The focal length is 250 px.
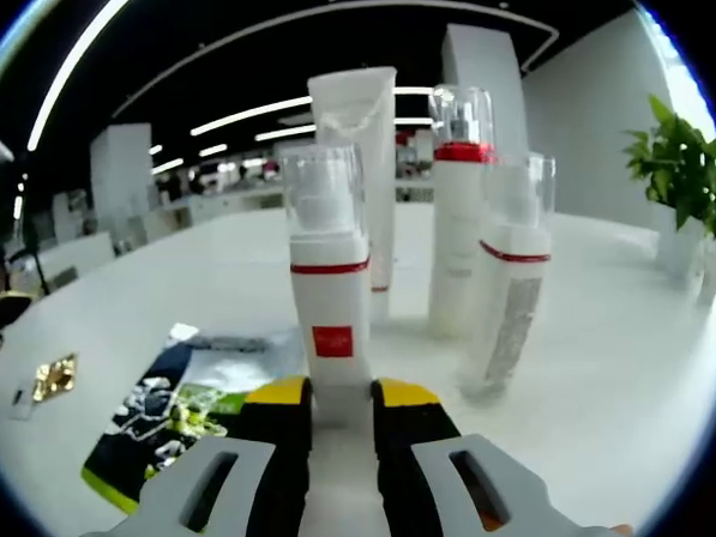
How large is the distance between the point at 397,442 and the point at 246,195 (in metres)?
2.79

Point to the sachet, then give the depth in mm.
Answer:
(180, 412), 102 mm

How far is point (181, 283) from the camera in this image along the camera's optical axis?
0.31m

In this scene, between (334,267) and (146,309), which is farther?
(146,309)

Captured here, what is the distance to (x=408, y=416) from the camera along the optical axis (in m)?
0.08

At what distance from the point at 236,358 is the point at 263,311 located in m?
0.09

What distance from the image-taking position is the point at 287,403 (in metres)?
0.09

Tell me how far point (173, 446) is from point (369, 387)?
0.11 metres

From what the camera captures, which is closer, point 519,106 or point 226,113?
point 519,106

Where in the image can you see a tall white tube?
[377,167]

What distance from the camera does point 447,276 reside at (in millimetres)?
155

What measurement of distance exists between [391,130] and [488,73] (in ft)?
9.16

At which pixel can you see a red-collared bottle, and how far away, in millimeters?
(458, 219), 139 millimeters

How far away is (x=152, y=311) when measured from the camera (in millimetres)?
231

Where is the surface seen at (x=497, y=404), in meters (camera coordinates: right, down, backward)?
(0.085, 0.082, -0.121)

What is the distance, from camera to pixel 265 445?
0.06 metres

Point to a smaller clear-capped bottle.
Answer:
(510, 294)

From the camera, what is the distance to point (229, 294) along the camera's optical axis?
0.901 ft

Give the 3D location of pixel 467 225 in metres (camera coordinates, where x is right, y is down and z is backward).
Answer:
(0.065, -0.025, -0.139)

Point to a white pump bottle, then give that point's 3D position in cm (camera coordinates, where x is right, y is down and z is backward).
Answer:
(330, 324), at (-1.0, 2.1, -9.4)

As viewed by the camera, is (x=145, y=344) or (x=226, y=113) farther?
(x=226, y=113)

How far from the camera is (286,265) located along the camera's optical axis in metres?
0.37
